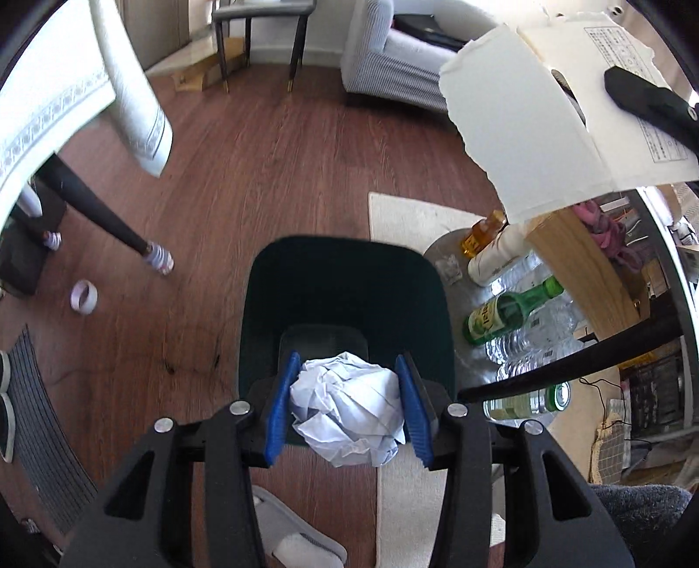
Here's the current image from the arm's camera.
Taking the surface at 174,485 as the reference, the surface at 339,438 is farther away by 4.0 centimeters.
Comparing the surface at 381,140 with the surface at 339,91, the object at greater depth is the surface at 339,91.
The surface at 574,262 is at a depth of 23.1 centimeters.
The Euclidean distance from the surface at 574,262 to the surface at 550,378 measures 13.8 centimeters.
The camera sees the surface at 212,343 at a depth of 49.6 centimeters.
